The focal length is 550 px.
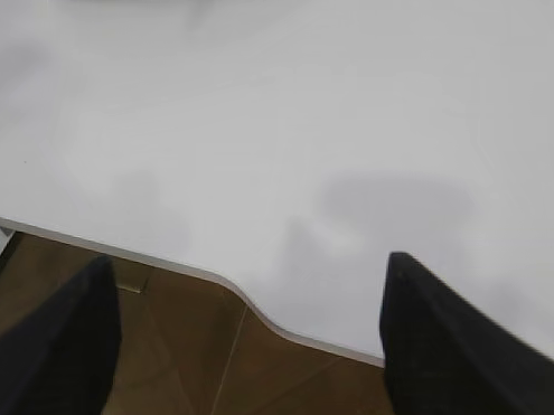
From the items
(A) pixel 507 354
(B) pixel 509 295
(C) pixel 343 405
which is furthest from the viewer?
(C) pixel 343 405

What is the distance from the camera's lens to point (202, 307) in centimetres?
111.4

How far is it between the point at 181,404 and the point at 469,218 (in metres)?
0.780

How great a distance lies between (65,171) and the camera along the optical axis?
1.373ft

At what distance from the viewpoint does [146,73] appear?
475mm

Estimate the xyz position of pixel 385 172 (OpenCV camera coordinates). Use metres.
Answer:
(0.081, -0.026, 0.416)

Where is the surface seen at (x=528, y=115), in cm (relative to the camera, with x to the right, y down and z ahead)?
(19.9, -7.3, 44.4)

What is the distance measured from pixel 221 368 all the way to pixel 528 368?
1.021 metres

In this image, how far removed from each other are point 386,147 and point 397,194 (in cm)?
4.4

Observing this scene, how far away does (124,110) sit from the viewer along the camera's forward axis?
453 mm

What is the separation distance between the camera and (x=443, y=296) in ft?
0.326

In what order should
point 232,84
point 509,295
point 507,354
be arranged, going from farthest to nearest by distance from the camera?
point 232,84 → point 509,295 → point 507,354

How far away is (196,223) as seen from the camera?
1.295 feet

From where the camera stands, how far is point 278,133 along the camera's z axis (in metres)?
0.438

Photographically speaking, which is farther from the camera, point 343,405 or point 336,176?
point 343,405

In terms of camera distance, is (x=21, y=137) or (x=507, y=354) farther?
(x=21, y=137)

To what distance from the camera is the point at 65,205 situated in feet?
1.321

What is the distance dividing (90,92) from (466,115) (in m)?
0.313

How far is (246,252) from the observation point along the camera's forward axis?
0.383 meters

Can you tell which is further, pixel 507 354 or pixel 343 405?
pixel 343 405

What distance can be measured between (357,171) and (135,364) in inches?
31.16

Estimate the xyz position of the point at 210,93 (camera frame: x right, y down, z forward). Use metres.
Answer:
(-0.056, -0.098, 0.462)

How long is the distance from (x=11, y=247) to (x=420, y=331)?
1.256 meters
